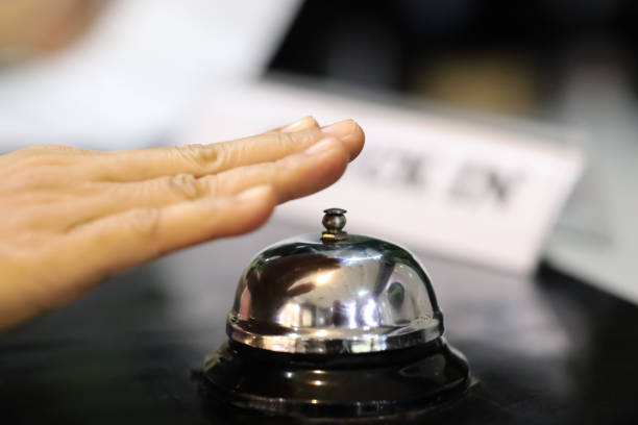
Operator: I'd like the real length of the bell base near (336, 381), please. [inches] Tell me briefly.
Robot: I make the bell base near (336, 381) about 3 inches.
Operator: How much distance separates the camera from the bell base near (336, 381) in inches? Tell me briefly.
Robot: I'd say 14 inches.
